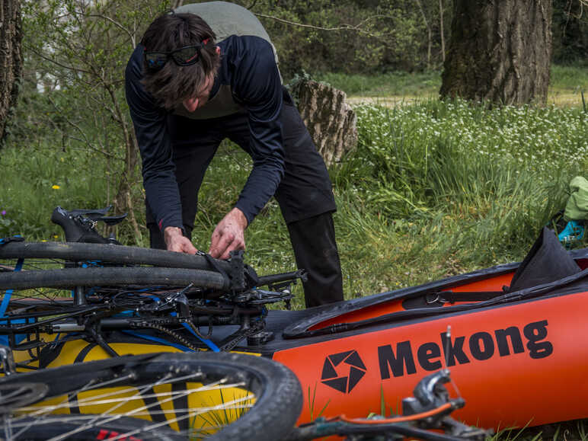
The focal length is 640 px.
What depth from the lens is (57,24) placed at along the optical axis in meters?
4.18

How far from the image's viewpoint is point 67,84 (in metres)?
4.51

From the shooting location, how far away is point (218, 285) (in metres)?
2.10

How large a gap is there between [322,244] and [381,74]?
23437mm

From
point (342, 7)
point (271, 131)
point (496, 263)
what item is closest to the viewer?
point (271, 131)

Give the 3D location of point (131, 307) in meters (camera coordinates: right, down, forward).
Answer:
(-0.54, 0.29, 2.13)

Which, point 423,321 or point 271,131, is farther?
point 271,131

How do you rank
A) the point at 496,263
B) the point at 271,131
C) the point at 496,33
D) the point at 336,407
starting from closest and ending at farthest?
the point at 336,407 < the point at 271,131 < the point at 496,263 < the point at 496,33

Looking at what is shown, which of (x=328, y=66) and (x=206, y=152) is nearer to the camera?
(x=206, y=152)

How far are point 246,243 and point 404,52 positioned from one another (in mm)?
21088

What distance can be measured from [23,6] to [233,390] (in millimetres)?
3589

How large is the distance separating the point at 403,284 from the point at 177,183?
1.69 m

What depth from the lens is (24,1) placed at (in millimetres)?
4625

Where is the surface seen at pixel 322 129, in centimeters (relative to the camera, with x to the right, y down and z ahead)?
(25, -81, 567)

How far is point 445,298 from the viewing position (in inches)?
110

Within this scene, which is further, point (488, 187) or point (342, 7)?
point (342, 7)

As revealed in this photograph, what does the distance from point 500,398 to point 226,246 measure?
3.65ft

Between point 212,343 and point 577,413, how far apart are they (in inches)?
51.0

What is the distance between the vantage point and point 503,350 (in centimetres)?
219

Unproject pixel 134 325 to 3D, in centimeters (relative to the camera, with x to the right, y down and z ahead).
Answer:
(-54, 36, 215)

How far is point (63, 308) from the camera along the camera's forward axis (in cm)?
219

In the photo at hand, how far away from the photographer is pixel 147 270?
1942 millimetres

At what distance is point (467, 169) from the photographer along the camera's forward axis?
5059mm
